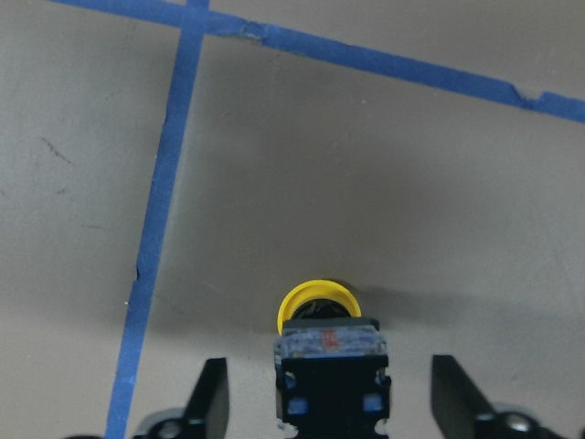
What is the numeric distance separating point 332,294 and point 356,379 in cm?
6.9

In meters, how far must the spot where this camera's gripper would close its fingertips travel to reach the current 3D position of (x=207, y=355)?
0.069

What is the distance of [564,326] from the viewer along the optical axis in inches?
8.02

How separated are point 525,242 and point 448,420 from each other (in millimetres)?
103

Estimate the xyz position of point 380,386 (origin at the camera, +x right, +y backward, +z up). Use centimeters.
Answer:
(2.6, -12.7, -4.9)

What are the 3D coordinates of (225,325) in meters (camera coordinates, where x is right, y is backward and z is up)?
(-0.033, -0.201, -0.049)

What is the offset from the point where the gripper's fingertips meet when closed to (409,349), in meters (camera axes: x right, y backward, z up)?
(0.043, -0.044, -0.004)

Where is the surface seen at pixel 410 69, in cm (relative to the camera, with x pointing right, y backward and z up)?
(5.2, -19.1, 6.9)

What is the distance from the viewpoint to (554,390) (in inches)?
8.14

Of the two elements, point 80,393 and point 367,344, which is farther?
point 80,393

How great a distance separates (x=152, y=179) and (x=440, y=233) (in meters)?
0.136

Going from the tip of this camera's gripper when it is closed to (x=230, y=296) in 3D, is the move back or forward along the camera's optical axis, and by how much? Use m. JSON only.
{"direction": "forward", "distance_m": 0.040}

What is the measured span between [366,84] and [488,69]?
0.183ft

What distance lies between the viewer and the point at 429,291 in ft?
0.660

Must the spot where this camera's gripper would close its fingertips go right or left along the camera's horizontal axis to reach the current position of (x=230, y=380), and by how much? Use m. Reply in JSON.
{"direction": "left", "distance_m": 0.043}

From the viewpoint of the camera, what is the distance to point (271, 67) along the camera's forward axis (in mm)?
190

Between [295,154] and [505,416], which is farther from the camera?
[295,154]

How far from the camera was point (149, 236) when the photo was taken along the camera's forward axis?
0.197 m

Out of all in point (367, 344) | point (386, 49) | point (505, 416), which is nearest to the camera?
point (505, 416)

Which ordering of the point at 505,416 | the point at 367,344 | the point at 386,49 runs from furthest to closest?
the point at 386,49 > the point at 367,344 > the point at 505,416

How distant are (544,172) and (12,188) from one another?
24.5 cm

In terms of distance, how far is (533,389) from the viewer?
20.7 centimetres

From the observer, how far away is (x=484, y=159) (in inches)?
7.69

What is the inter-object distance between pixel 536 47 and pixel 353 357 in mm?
163

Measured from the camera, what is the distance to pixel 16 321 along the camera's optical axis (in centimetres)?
20.0

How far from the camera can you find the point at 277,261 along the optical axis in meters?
0.199
